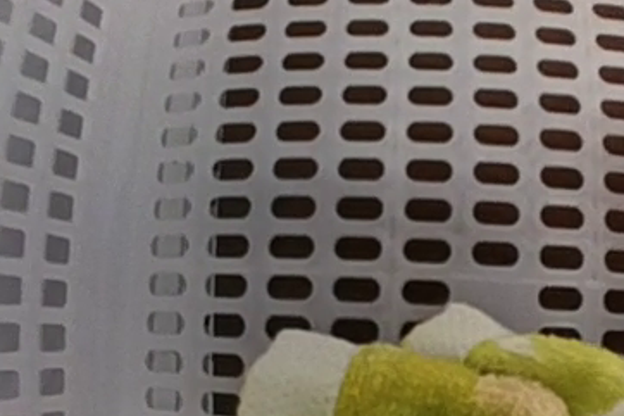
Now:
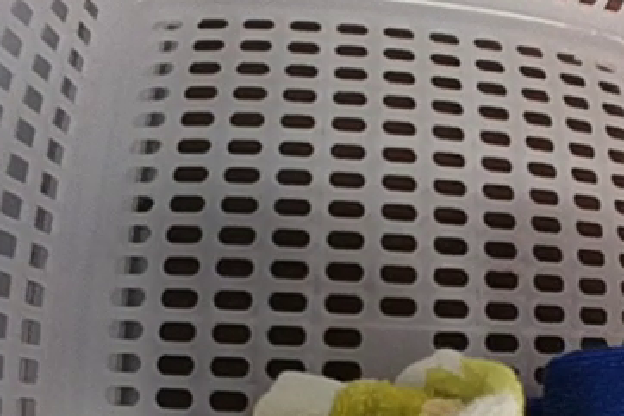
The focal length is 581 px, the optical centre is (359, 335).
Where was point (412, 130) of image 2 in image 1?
[511, 33]
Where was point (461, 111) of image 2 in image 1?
[570, 10]
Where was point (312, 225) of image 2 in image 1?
[388, 152]
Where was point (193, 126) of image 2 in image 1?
[242, 42]
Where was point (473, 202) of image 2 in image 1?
[589, 123]
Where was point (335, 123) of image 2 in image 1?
[413, 28]
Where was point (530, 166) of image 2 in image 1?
out of view
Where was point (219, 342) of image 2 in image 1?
[275, 298]
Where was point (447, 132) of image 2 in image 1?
[554, 35]
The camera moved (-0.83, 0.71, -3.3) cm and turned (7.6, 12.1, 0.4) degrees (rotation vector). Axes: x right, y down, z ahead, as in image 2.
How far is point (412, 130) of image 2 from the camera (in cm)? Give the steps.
In image 1: (511, 33)
Lens distortion: too large to triangulate
Depth by eye: about 18.0 cm
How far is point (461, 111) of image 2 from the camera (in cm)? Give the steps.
In image 1: (570, 10)
Lens distortion: too large to triangulate
Depth by eye: about 18.3 cm
